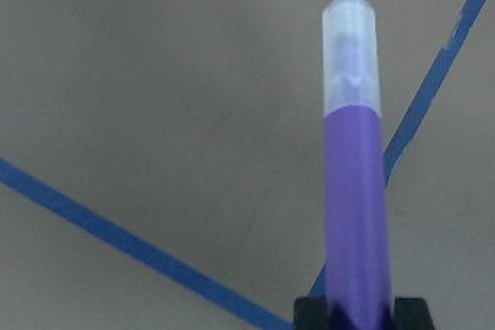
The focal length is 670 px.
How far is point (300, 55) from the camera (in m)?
0.375
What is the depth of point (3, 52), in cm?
35.1
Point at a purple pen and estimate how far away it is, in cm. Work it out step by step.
Location: (356, 213)
Endpoints: (326, 222), (386, 219)
Size in pixels = √((386 - 326)² + (222 - 219)²) = 60 px
True size ≈ 1.5 cm
Depth = focal length · true size / size in pixels = 670 · 1.5 / 60 = 16.8 cm
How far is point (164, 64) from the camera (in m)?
0.363
